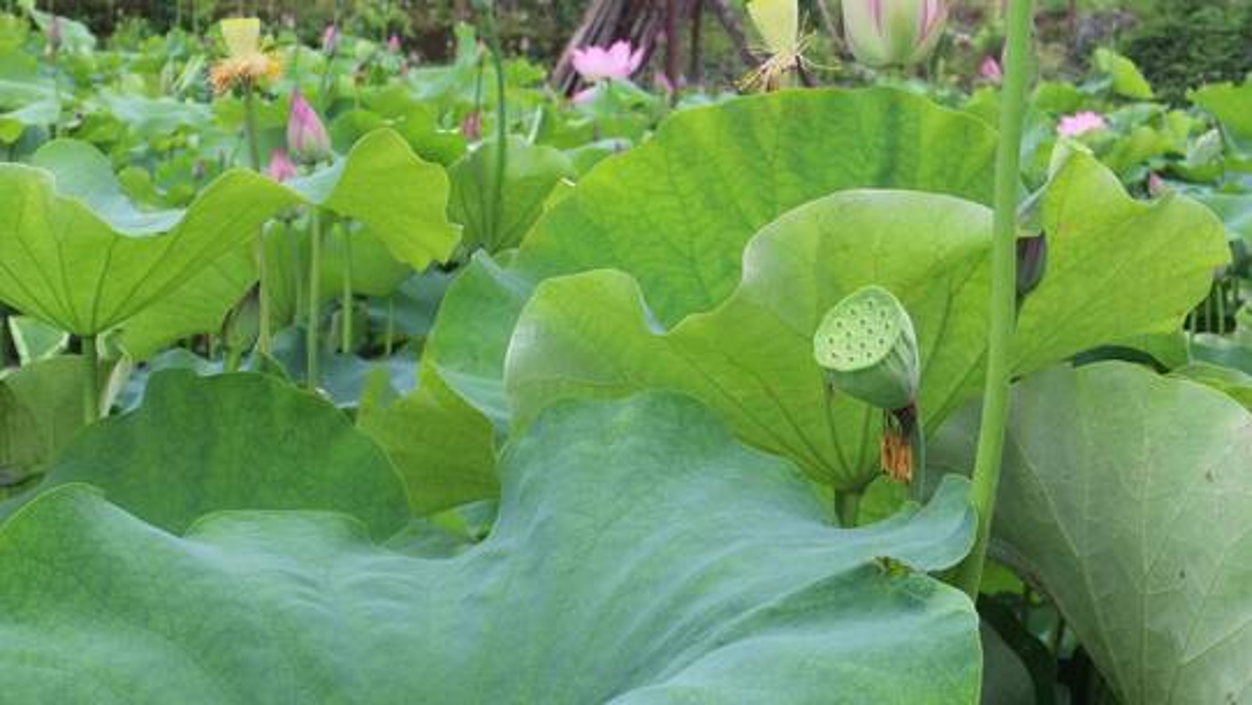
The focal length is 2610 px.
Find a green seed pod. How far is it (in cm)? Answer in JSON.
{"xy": [870, 349], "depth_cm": 183.6}
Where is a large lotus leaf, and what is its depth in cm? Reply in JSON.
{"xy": [842, 263], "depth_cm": 201.9}
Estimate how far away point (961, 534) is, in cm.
178.7
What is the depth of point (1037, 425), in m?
2.039
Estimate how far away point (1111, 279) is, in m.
2.107
